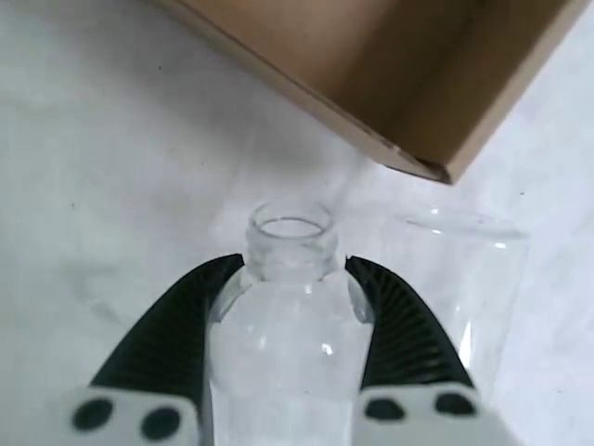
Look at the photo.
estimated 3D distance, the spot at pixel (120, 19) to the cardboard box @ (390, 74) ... 8.8 cm
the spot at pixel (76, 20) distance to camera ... 13.0 cm
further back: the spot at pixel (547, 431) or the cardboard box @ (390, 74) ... the spot at pixel (547, 431)
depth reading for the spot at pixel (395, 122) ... 14.3 cm
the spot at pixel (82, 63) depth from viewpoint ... 13.2 cm
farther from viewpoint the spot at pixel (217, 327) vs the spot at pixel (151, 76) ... the spot at pixel (151, 76)
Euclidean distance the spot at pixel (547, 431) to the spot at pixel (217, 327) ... 14.7 cm
